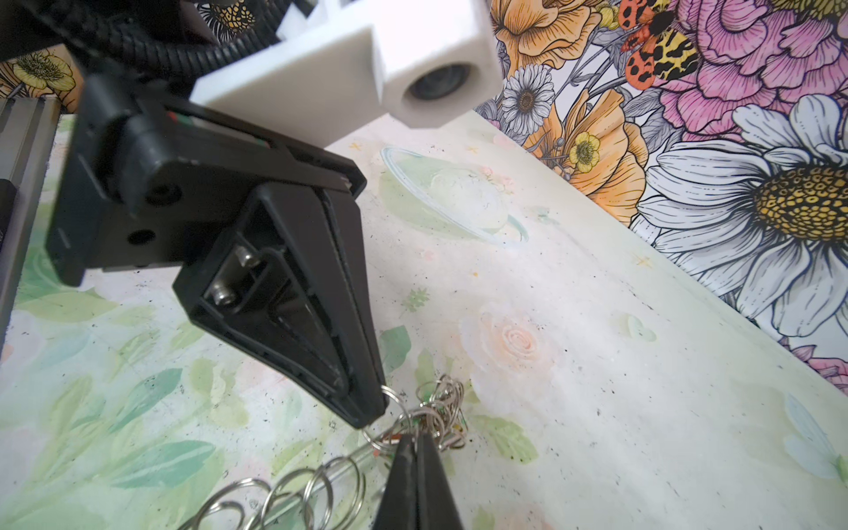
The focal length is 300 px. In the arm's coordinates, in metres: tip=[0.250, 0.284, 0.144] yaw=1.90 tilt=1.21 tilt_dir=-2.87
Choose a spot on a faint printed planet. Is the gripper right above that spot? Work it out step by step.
Faint printed planet: pixel (434, 192)
Going straight down, the gripper lands at: (378, 512)
Error right in the image ≈ 0.055 m
Error up in the image ≈ 0.364 m
Image right, in the arm's axes = (cos(yaw), sin(yaw)) = (cos(1.90), sin(1.90)) = (-0.323, 0.946)
Image up, in the arm's axes = (-sin(yaw), cos(yaw)) = (-0.946, -0.323)
Move = error right × image right + error up × image up = 0.055 × (-0.323, 0.946) + 0.364 × (-0.946, -0.323) = (-0.362, -0.066) m
New position = tip + move = (0.250, 0.284) + (-0.362, -0.066) = (-0.112, 0.218) m
Distance to move = √((-0.362)² + (-0.066)²) = 0.368 m
Lined up (within 0.02 m)? 0.368 ≥ 0.02, so no
